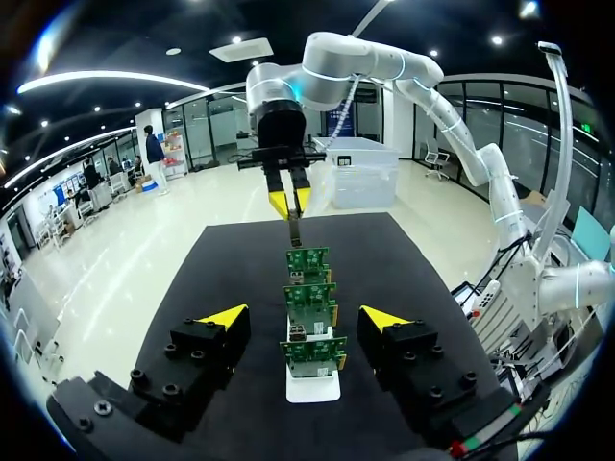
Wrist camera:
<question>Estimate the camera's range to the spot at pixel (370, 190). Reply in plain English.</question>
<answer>Around 2.40 metres.</answer>
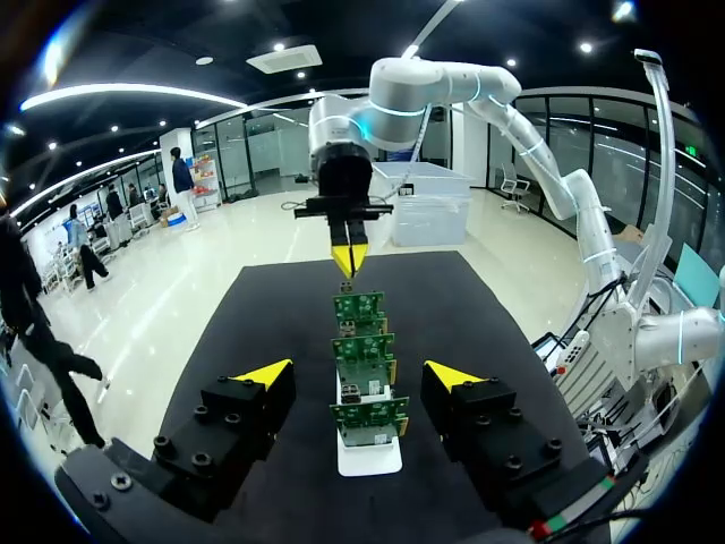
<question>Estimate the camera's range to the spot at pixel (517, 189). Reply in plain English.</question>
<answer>Around 3.93 metres.</answer>
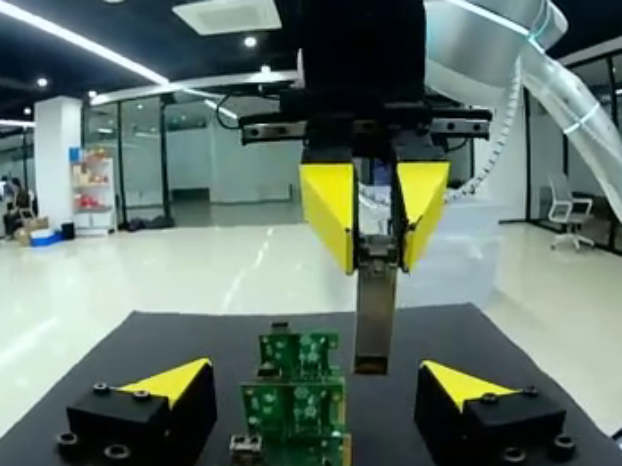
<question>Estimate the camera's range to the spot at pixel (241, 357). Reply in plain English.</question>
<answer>Around 0.55 metres.</answer>
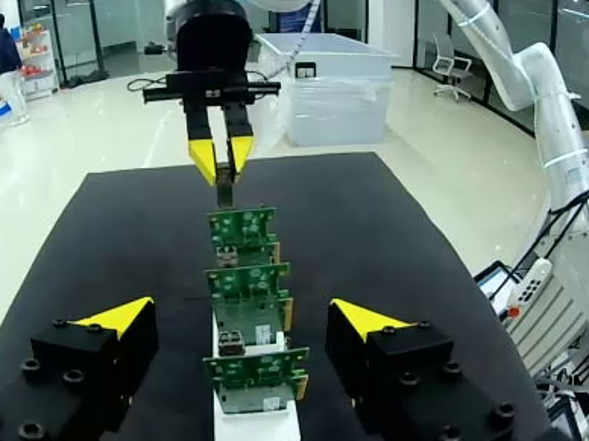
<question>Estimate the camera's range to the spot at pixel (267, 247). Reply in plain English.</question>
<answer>Around 0.32 metres.</answer>
